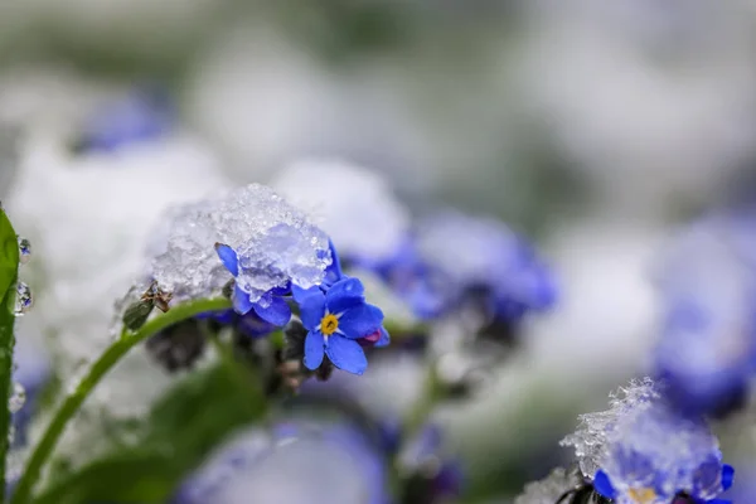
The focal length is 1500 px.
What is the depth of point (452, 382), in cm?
17.3
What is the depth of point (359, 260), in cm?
15.4
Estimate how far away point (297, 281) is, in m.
0.119
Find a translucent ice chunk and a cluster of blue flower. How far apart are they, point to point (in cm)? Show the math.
Translucent ice chunk: pixel (248, 236), depth ≈ 12.0 cm
Cluster of blue flower: pixel (318, 314), depth ≈ 11.9 cm
Difference across the image ≈ 0.8 cm
Depth difference = 12.0 - 11.9 = 0.1 cm
Total distance = √(difference across the image² + depth difference²) = √(0.8² + 0.1²) = 0.8 cm
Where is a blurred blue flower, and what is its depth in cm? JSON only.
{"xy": [486, 265], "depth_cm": 18.1}
